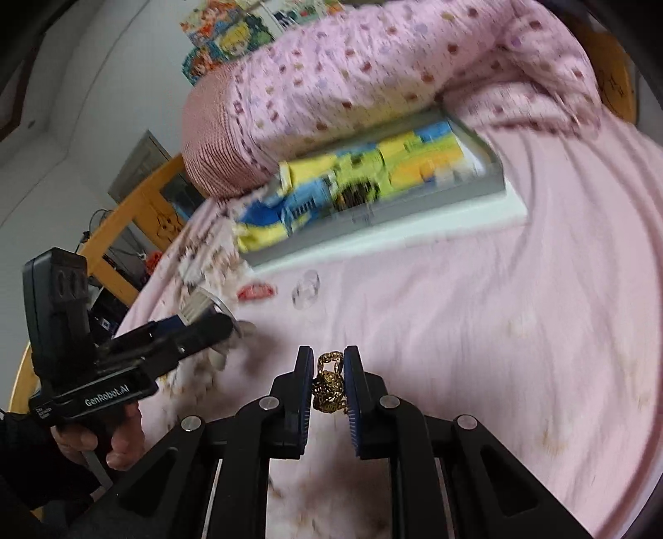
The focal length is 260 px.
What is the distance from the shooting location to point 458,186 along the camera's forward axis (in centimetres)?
21.4

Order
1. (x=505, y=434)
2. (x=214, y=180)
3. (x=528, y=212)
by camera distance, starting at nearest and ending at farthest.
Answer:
(x=505, y=434), (x=528, y=212), (x=214, y=180)

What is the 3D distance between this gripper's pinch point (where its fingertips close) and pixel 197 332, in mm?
81

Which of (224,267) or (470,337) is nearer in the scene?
(470,337)

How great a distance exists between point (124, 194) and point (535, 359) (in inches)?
94.30

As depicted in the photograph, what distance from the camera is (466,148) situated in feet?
0.926

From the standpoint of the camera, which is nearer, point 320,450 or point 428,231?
point 320,450

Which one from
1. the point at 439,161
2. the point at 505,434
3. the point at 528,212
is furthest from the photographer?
the point at 439,161

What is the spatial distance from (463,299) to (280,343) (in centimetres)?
16.7

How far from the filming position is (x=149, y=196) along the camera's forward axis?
0.537m

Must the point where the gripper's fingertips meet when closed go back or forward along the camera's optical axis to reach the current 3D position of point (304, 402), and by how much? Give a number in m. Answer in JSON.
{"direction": "back", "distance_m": 0.051}

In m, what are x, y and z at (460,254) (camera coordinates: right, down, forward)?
(0.115, -0.030, 0.198)

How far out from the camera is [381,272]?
0.233 m

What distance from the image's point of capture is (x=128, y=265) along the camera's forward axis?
1.627 meters

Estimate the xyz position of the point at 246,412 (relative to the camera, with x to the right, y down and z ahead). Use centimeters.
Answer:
(-2.5, 3.8, 6.9)

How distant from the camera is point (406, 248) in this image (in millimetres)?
236

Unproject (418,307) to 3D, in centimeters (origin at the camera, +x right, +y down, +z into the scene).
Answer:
(7.1, 1.4, 19.0)

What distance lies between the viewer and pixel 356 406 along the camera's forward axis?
0.248 ft

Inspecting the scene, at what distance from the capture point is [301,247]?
12.18 inches

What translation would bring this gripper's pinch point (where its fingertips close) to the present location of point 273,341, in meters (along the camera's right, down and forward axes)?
(-0.054, 0.015, 0.114)

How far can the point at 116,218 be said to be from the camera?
0.447m

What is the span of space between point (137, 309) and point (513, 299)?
0.607 metres

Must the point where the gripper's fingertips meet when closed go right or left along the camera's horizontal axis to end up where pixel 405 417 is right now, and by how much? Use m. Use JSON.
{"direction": "right", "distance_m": 0.022}

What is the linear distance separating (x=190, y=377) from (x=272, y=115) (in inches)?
17.23

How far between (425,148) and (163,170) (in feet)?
2.258

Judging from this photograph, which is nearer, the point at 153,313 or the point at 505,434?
the point at 505,434

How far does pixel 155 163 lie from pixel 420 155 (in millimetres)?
1694
